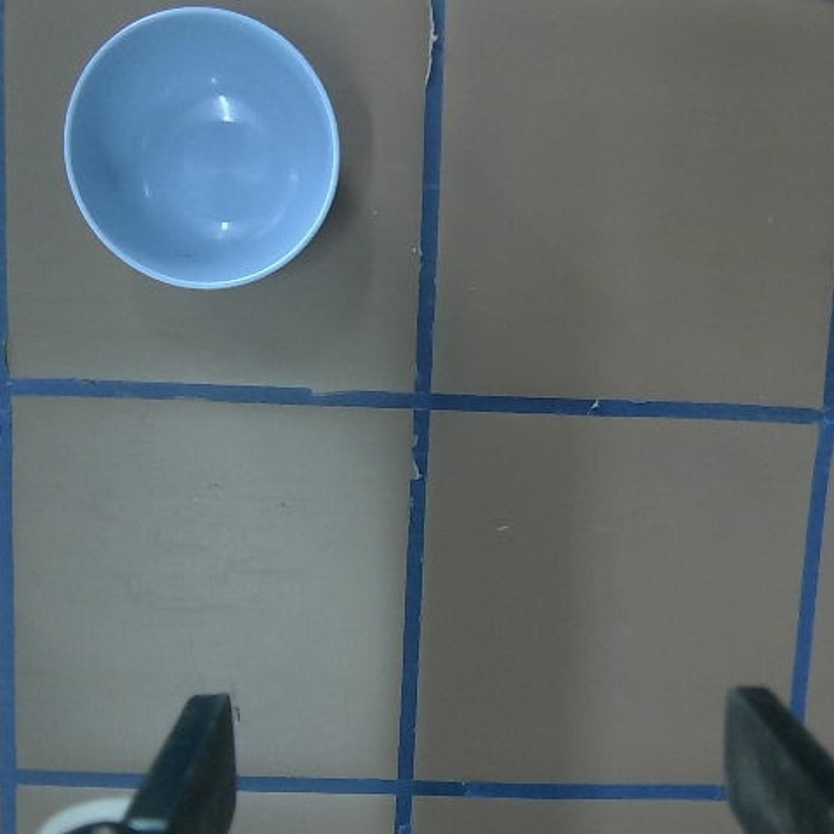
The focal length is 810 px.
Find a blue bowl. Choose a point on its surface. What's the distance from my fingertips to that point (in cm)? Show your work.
Where the fingertips would meet: pixel (473, 709), depth ≈ 16.0 cm
Blue bowl: pixel (204, 152), depth ≈ 44.3 cm
Ahead = object depth - fingertip depth = 44.3 - 16.0 = 28.3 cm
Right of the fingertips ≈ -12.6 cm
Down from the fingertips ≈ -20.5 cm
Distance = √(ahead² + right² + down²) = √(28.3² + (-12.6)² + (-20.5)²) = 37.1 cm
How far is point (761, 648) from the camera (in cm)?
49.3
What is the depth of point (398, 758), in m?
0.49
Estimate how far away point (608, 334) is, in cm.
46.9
